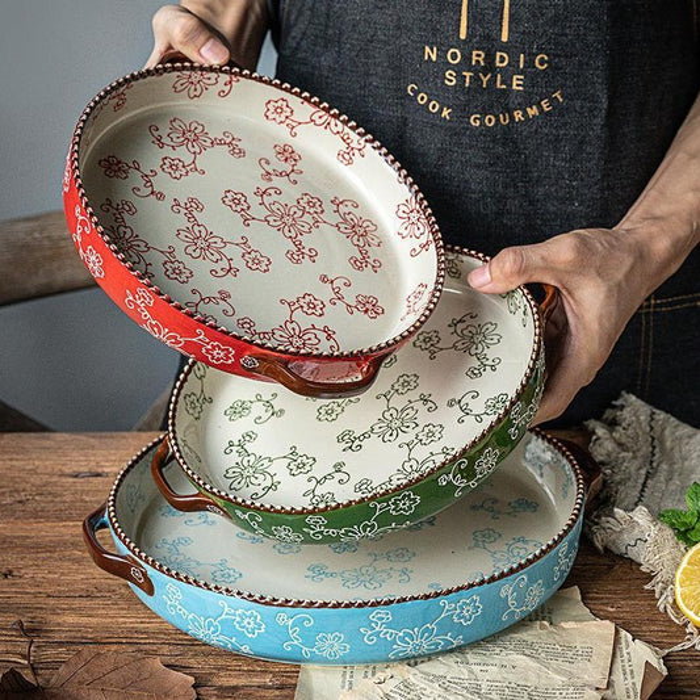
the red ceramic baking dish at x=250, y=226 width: 24.0 centimetres.
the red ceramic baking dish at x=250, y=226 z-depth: 96.5 centimetres.
